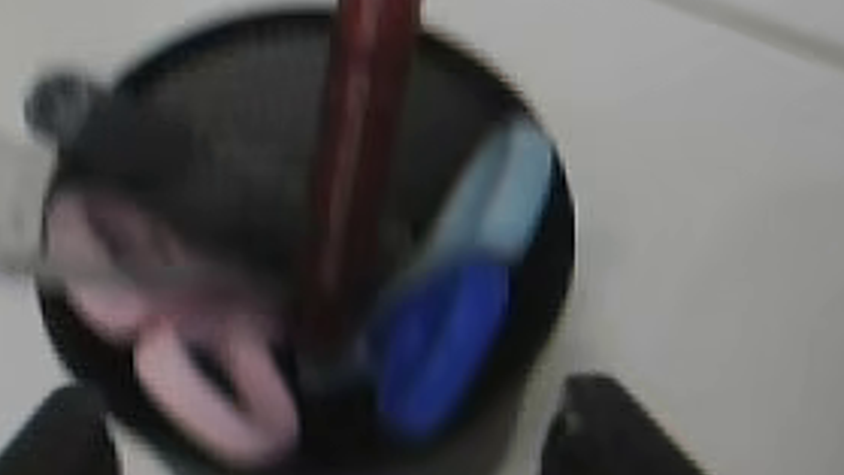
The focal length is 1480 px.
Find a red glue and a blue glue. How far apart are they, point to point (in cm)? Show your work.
Red glue: pixel (376, 19), depth ≈ 19.3 cm
Blue glue: pixel (443, 304), depth ≈ 20.7 cm
Gap across the image ≈ 4.0 cm
Depth gap = 20.7 − 19.3 = 1.4 cm
Distance = √(gap across the image² + depth gap²) = √(4.0² + 1.4²) = 4.2 cm
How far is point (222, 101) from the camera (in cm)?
24.4
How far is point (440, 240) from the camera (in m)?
0.219
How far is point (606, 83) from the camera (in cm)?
34.7
